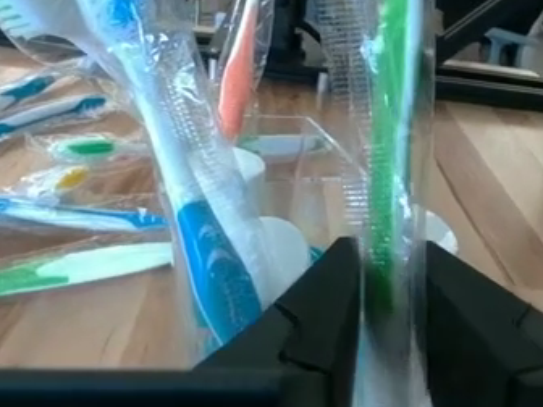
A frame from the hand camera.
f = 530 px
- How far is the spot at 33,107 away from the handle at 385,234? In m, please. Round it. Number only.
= 0.36
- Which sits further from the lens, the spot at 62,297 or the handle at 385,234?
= spot at 62,297
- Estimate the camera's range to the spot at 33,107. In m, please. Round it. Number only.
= 0.39
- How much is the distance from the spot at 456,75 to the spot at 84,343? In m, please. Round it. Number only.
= 0.47
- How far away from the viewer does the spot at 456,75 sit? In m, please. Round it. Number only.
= 0.54
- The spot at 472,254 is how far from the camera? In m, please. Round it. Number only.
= 0.29
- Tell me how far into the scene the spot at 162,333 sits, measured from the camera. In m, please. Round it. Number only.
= 0.23
